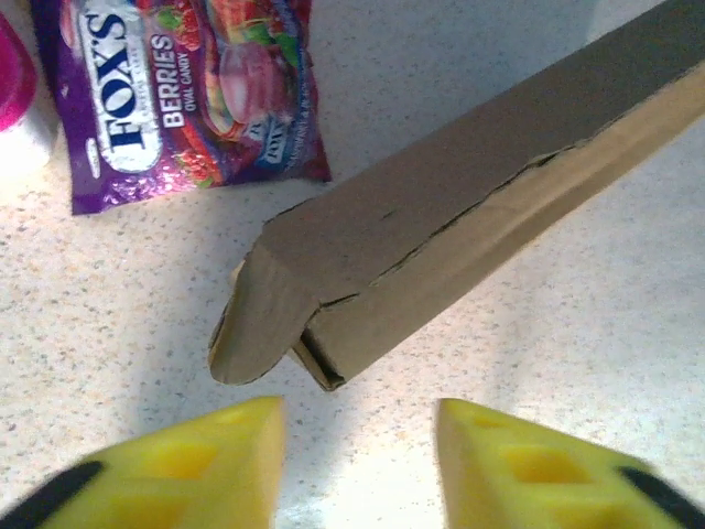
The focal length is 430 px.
Compute the x-y correction (gripper frame, no approach) needed to point the gripper at the pink-lidded cup at column 25, row 131.
[1] 16.6 cm right, then 3.6 cm down [2] 16.6 cm right, then 3.6 cm up [3] 16.6 cm left, then 3.6 cm down [4] 16.6 cm left, then 3.6 cm up
[4] 16.6 cm left, then 3.6 cm up
how far is the hand from the lid at column 18, row 79 at the finger tips
[1] 19.2 cm [2] 57.6 cm [3] 27.7 cm [4] 39.9 cm
[1] 19.2 cm
Approach-axis distance from fingertips to the pink-lidded cup at column 25, row 131, please.
[1] 14.6 cm [2] 9.8 cm
[1] 14.6 cm
